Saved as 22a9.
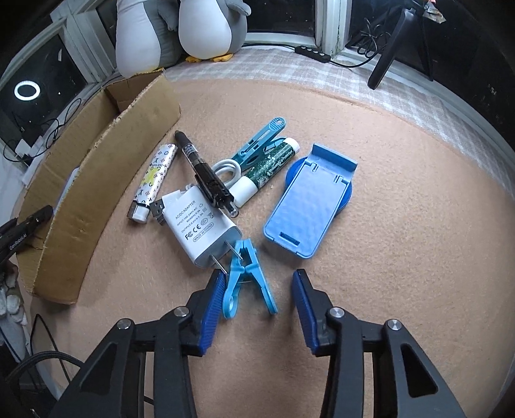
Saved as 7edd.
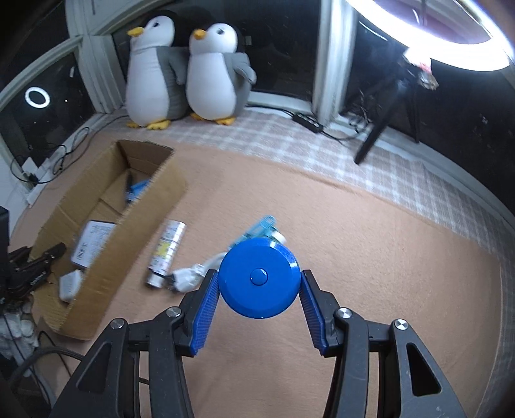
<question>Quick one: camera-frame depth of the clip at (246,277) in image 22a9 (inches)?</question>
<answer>approx. 4.9 inches</answer>
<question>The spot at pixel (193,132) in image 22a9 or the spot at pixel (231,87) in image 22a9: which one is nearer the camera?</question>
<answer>the spot at pixel (193,132) in image 22a9</answer>
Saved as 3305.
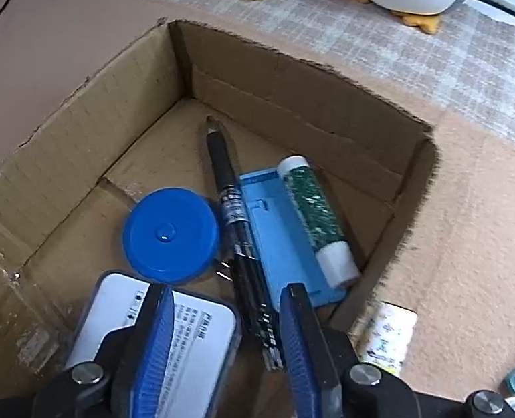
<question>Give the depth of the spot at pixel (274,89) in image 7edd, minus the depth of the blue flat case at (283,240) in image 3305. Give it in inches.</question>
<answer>6.5 inches</answer>
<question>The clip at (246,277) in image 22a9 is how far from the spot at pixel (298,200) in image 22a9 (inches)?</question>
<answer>approx. 2.4 inches</answer>
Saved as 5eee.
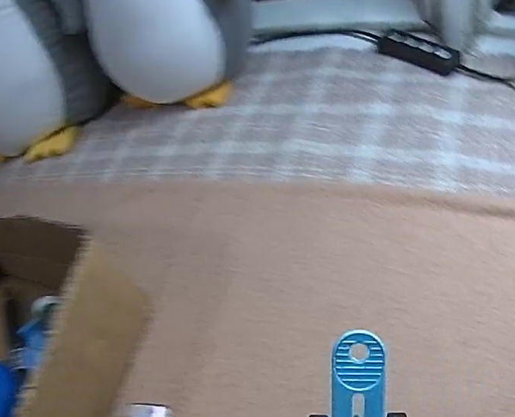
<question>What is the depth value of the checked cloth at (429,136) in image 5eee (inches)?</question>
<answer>approx. 10.8 inches</answer>
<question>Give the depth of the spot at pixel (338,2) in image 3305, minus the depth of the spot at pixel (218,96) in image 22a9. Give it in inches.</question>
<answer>4.3 inches</answer>
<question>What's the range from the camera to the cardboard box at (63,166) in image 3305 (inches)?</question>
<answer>approx. 8.2 inches</answer>
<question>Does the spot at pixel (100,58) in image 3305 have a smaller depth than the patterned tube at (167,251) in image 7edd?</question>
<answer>no</answer>
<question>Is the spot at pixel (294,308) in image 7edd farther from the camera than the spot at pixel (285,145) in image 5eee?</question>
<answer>no</answer>
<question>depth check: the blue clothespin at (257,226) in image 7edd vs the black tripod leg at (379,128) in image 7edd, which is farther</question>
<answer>the black tripod leg</answer>
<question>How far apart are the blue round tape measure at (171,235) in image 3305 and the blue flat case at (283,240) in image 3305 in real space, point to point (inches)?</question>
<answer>approx. 2.2 inches</answer>
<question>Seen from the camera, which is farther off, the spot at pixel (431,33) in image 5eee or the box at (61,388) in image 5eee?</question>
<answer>the spot at pixel (431,33) in image 5eee</answer>
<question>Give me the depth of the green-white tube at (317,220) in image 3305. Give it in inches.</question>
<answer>approx. 7.7 inches</answer>
